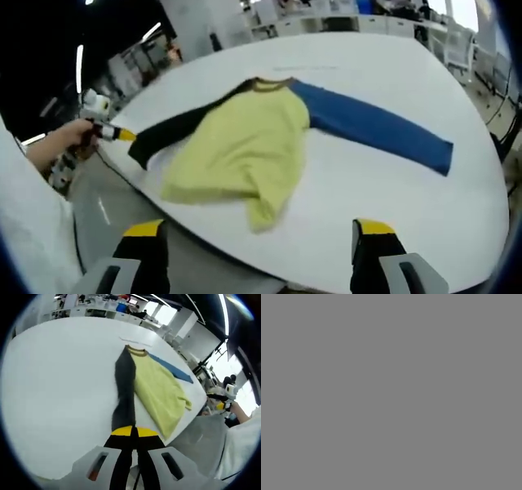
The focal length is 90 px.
Along the optical axis, the spot at pixel (180, 372) lies beyond the black sleeve located at (125, 386) by thirty-one centimetres.
Along the optical axis, the spot at pixel (194, 332) lies beyond the blue sleeve located at (173, 368) by two hundred fifty-six centimetres.
Along the optical axis, the spot at pixel (102, 370) lies beyond the spot at pixel (69, 408) by eleven centimetres.
Along the optical axis, the spot at pixel (163, 320) lies beyond the spot at pixel (96, 341) by three hundred sixty-three centimetres.
The spot at pixel (198, 397) has a depth from the camera of fifty centimetres.
